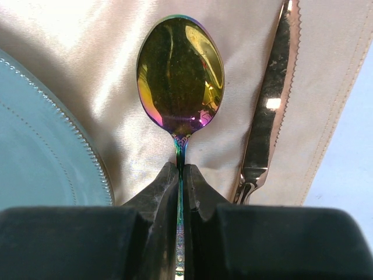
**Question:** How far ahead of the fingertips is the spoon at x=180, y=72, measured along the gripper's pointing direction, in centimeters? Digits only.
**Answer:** 0.8

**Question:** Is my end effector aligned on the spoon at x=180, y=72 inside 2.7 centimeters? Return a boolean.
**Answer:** false

